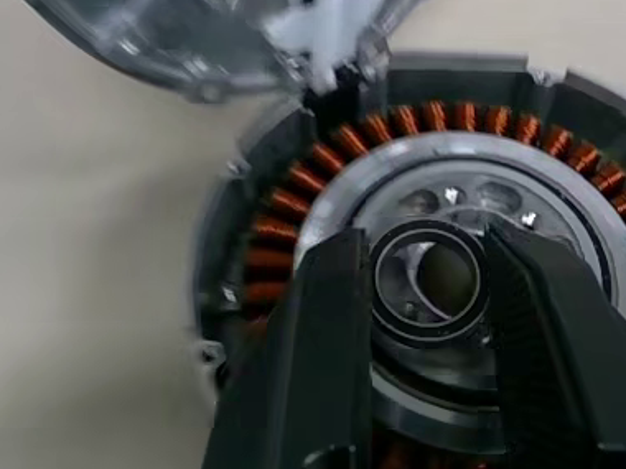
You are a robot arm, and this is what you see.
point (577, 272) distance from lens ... 8.0 centimeters.
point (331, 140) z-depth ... 12.8 centimeters.
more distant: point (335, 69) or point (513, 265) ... Point (335, 69).
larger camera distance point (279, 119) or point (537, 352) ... Point (279, 119).
